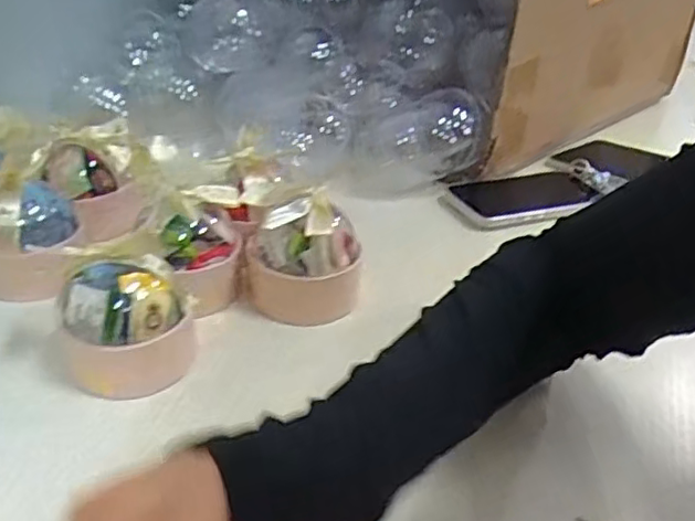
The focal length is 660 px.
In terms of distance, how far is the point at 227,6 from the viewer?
2.367 ft

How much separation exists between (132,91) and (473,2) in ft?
1.229

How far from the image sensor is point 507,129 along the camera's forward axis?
644mm

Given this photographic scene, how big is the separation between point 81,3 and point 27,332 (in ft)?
1.318

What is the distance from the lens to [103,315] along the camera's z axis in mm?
392

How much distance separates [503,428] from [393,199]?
30.3 centimetres

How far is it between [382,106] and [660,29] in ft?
1.321

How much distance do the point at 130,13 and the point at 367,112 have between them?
0.318 metres

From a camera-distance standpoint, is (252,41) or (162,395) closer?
(162,395)

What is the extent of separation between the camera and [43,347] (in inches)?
17.45

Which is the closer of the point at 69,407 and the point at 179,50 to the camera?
the point at 69,407

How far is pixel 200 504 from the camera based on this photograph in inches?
8.65

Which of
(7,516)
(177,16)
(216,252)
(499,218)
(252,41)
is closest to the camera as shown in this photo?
(7,516)

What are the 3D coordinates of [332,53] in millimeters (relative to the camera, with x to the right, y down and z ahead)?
(-17, -222, 712)

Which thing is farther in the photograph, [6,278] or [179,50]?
[179,50]

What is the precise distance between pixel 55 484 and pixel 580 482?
28.8 cm

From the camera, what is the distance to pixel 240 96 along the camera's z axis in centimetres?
70.7

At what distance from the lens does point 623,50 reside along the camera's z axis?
2.551 ft

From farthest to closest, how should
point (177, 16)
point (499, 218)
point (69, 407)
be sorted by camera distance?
point (177, 16)
point (499, 218)
point (69, 407)

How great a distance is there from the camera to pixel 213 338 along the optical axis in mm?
456

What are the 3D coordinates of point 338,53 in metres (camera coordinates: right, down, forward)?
(-0.010, -0.223, 0.717)

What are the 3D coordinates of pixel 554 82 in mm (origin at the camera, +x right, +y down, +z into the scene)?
(206, -178, 679)

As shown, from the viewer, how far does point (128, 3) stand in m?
0.720
